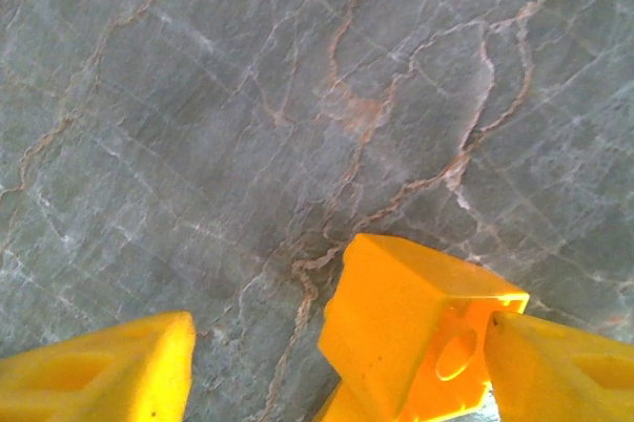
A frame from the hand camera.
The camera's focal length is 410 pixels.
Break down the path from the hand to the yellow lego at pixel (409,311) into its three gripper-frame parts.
right 14 mm, up 9 mm, back 3 mm

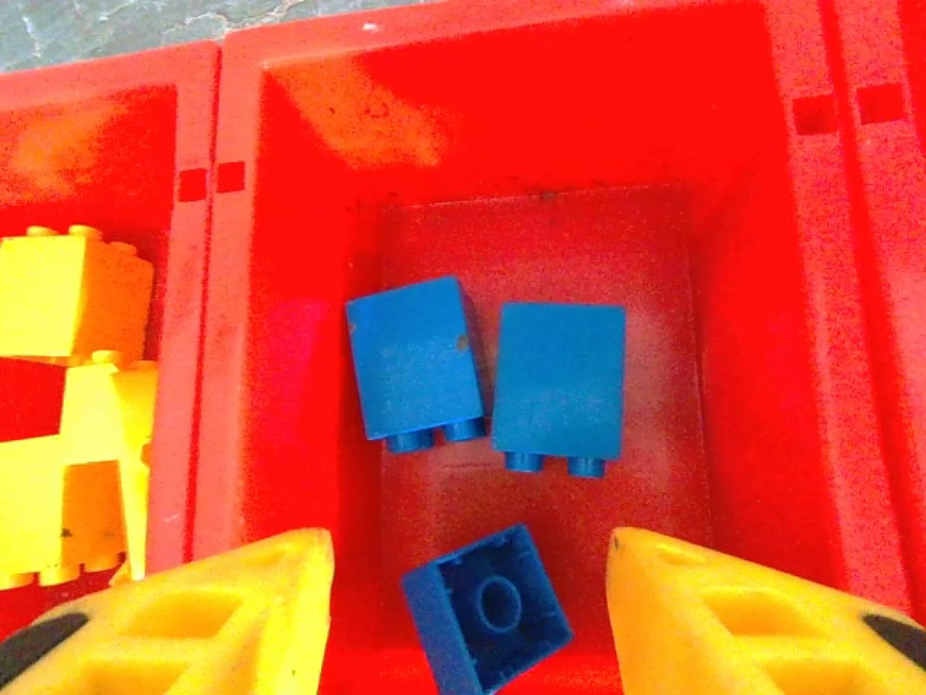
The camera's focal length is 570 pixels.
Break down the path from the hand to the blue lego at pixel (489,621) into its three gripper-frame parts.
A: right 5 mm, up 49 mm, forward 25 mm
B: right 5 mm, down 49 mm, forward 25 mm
B

